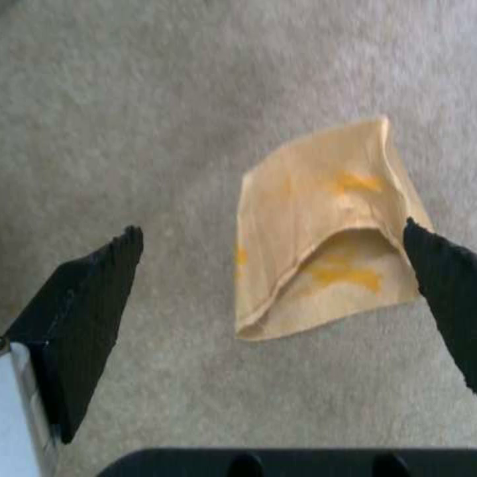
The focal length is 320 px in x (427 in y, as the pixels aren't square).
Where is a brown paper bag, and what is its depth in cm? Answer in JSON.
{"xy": [326, 204], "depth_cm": 25.4}
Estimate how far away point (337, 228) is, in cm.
25.4
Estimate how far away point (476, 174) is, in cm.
28.6
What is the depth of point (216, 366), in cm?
29.3
